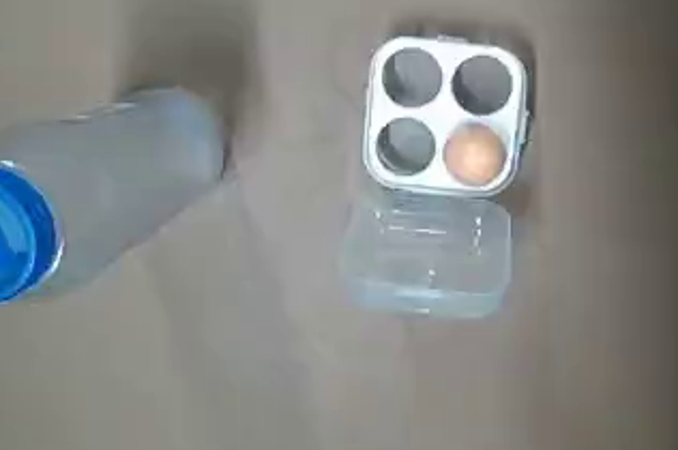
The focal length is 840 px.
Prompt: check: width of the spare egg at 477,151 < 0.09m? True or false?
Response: true

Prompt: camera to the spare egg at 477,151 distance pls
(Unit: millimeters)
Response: 548mm

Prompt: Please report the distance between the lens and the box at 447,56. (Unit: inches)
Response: 21.7in

